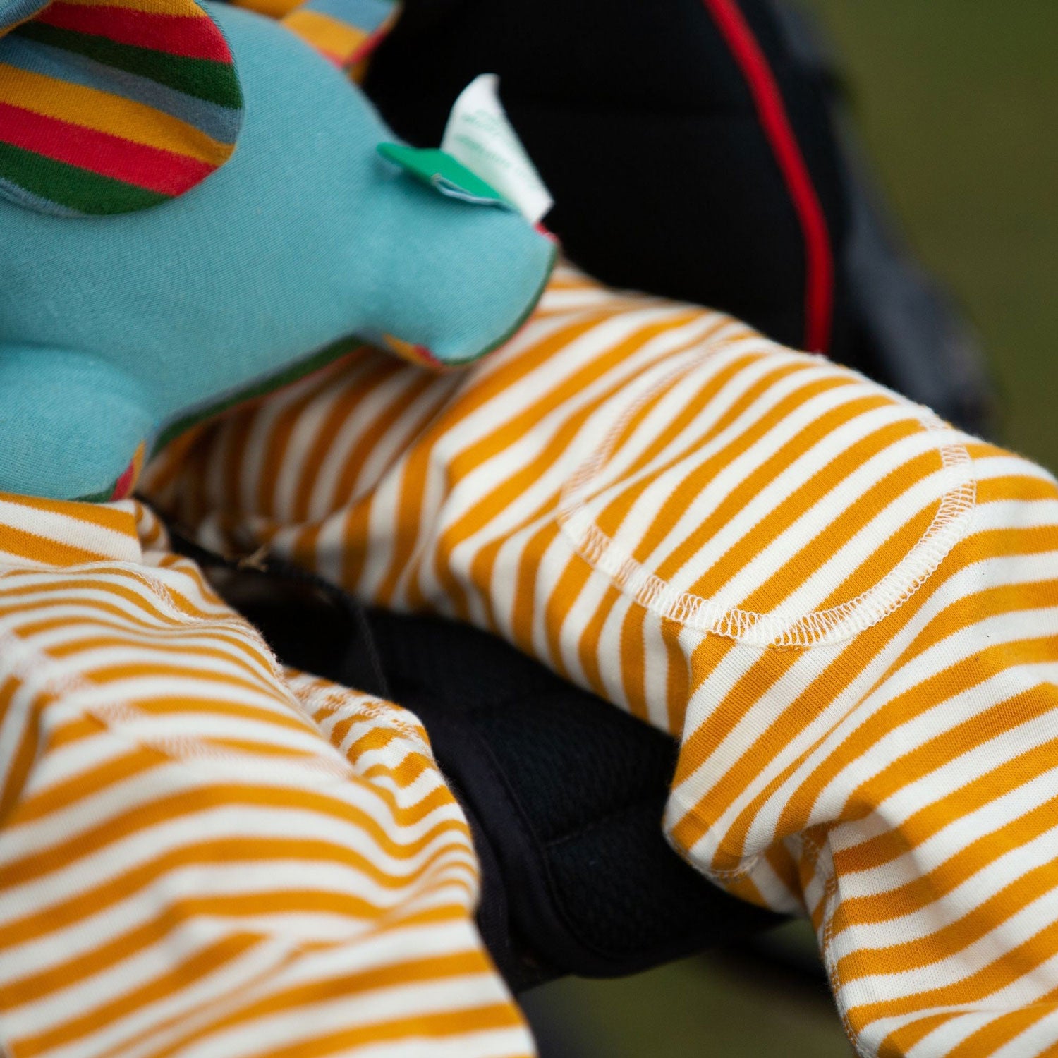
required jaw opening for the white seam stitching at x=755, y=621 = 7.4 cm
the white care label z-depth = 37.6 cm
